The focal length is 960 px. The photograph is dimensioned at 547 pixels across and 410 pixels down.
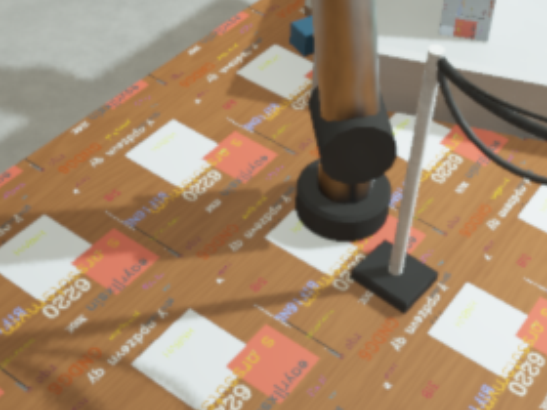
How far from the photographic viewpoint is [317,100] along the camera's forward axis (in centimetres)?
86.2

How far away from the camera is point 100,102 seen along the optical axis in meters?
1.966

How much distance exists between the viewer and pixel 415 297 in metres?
0.852

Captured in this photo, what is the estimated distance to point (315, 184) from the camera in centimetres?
91.3

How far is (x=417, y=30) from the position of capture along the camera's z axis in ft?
3.785

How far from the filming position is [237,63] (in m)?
1.096

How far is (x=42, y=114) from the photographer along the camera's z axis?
6.345ft
